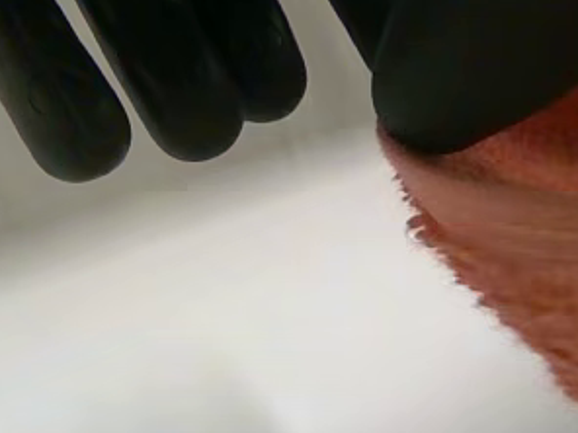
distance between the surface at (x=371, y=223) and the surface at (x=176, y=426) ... 20.7 cm
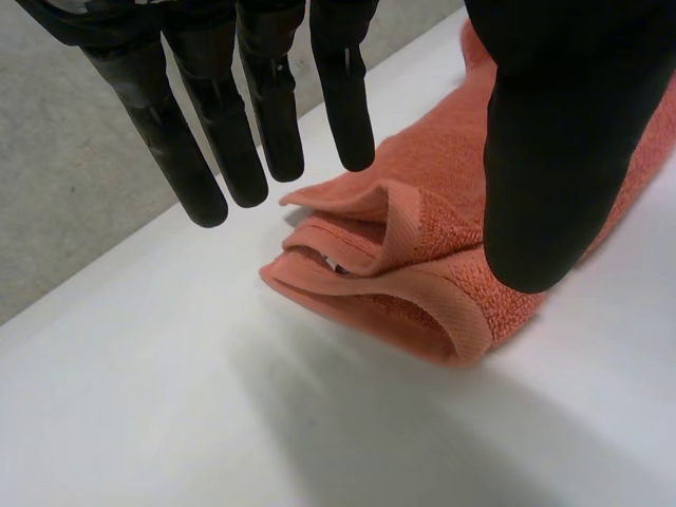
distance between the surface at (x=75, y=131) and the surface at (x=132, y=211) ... 13.4 cm
